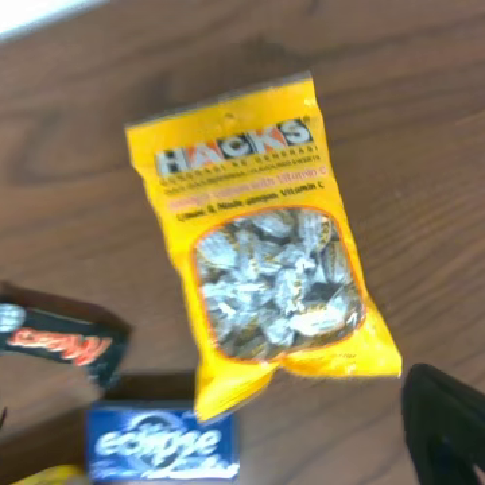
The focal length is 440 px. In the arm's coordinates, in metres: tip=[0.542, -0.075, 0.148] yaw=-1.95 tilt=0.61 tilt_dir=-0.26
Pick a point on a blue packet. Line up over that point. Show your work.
Blue packet: pixel (150, 443)
Going straight down, the gripper lands at: (213, 355)
Error right in the image ≈ -0.033 m
Error up in the image ≈ -0.045 m
Image right, in the arm's axes = (cos(yaw), sin(yaw)) = (cos(-1.95), sin(-1.95)) = (-0.370, -0.929)
Image up, in the arm's axes = (-sin(yaw), cos(yaw)) = (0.929, -0.370)
Move = error right · image right + error up · image up = -0.033 · (-0.370, -0.929) + (-0.045) · (0.929, -0.370) = (-0.030, 0.047) m
Target = tip + move = (0.542, -0.075) + (-0.030, 0.047) = (0.512, -0.028) m
Distance to move = √((-0.030)² + 0.047²) = 0.056 m
Lined up before moving (within 0.02 m)? 0.056 ≥ 0.02, so no
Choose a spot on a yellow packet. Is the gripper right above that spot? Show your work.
Yellow packet: pixel (231, 162)
Going straight down, the gripper lands at: (213, 355)
Error right in the image ≈ 0.009 m
Error up in the image ≈ 0.105 m
Image right, in the arm's axes = (cos(yaw), sin(yaw)) = (cos(-1.95), sin(-1.95)) = (-0.370, -0.929)
Image up, in the arm's axes = (-sin(yaw), cos(yaw)) = (0.929, -0.370)
Move = error right · image right + error up · image up = 0.009 · (-0.370, -0.929) + 0.105 · (0.929, -0.370) = (0.094, -0.047) m
Target = tip + move = (0.542, -0.075) + (0.094, -0.047) = (0.636, -0.122) m
Distance to move = √(0.094² + (-0.047)²) = 0.105 m
Lined up (within 0.02 m)? 0.105 ≥ 0.02, so no
